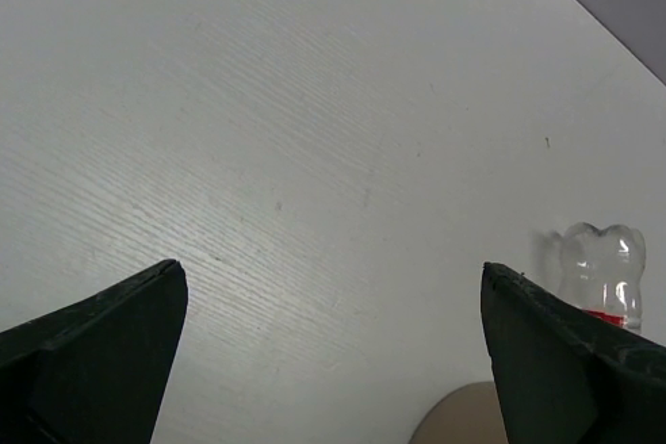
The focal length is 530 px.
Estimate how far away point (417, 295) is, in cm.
37.4
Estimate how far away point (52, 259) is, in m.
0.28
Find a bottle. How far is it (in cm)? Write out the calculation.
Position in the image: (601, 260)
Edges: (561, 275), (640, 280)
Size in the image = √((640 − 561)² + (280 − 275)²) = 79 px
Actual size ≈ 6.3 cm
Depth = focal length × actual size / size in the image = 530 × 6.3 / 79 = 42.3 cm
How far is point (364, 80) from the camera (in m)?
0.39
